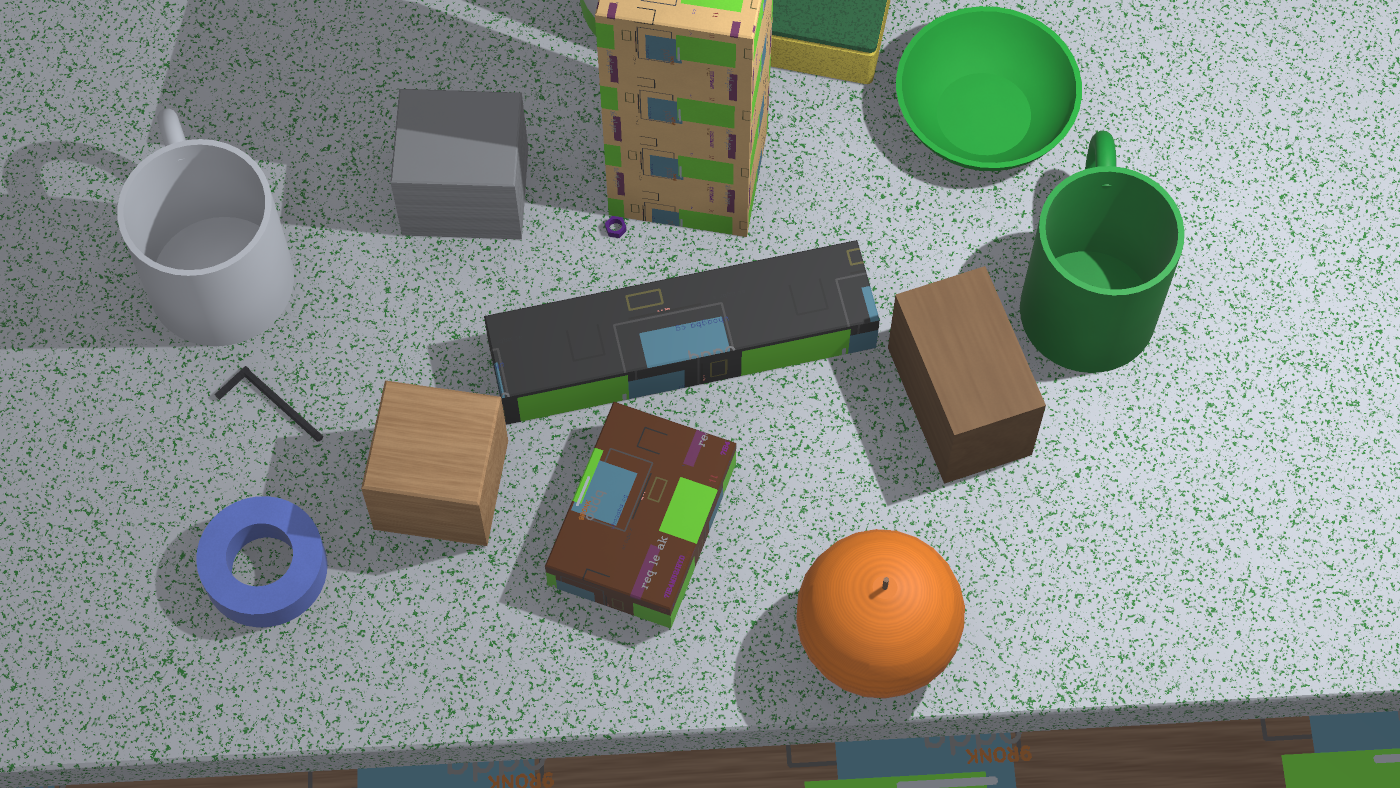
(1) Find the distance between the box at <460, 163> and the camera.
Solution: Roughly 135 centimetres.
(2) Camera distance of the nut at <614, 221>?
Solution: It's roughly 140 centimetres from the lens.
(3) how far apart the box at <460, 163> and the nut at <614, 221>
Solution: About 9 centimetres, straight-line.
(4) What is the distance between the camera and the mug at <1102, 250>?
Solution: Its depth is about 139 centimetres.
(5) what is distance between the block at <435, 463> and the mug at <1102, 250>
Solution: Around 36 centimetres, point to point.
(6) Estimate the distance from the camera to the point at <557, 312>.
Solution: The depth is 135 centimetres.
